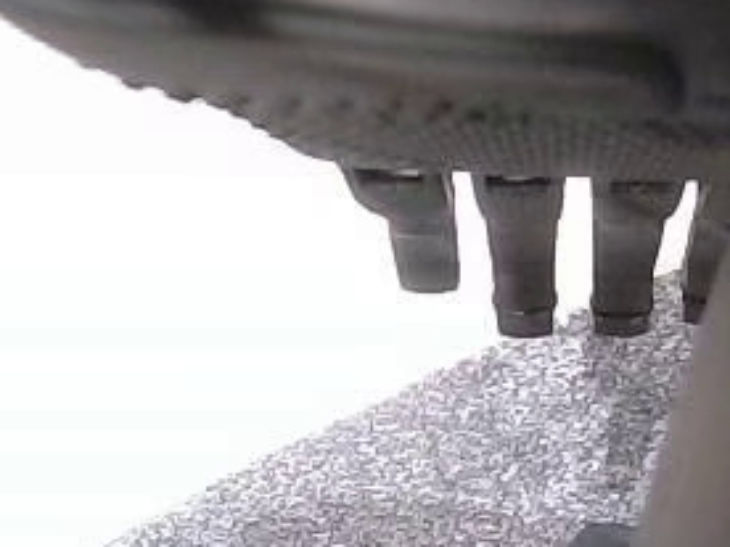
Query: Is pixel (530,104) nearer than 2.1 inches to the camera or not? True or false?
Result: false
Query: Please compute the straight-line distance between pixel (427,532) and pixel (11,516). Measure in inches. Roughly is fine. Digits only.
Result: 11
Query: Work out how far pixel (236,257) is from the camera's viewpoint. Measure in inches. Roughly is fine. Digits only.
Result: 23
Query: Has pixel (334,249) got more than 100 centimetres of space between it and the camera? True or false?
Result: false
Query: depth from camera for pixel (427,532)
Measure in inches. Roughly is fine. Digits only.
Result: 20
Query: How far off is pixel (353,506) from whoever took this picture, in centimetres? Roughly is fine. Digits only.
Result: 52
